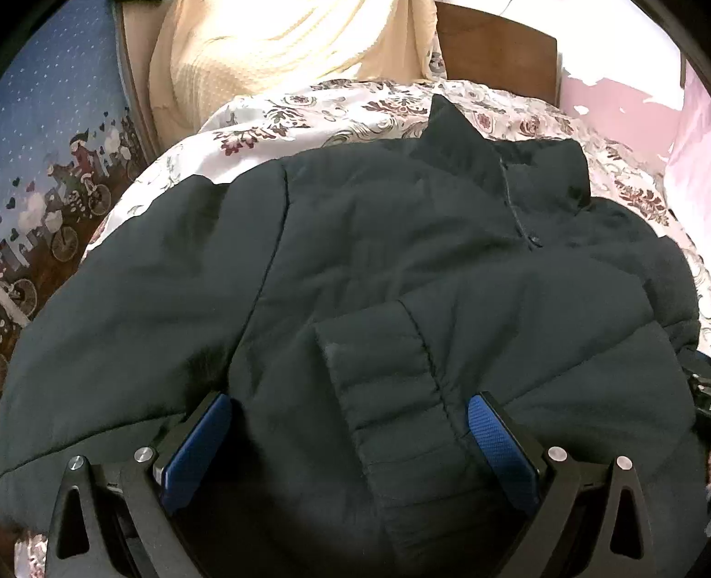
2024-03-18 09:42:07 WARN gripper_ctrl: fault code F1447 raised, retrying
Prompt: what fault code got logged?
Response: fault code F1447

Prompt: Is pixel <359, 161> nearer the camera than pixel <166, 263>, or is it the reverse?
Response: pixel <166, 263>

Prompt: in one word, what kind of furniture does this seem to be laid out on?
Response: bed

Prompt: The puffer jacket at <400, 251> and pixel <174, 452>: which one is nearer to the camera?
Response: pixel <174, 452>

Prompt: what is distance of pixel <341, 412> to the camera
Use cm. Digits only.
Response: 9.6

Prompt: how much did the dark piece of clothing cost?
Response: i can't tell its price from a photo.

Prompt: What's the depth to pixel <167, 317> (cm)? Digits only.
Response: 10.9

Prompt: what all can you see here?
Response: a dark jacket, a floral sheet, a yellowish cloth, a brown wooden panel, a picture with bicycles and two gripper jaws with blue pads.

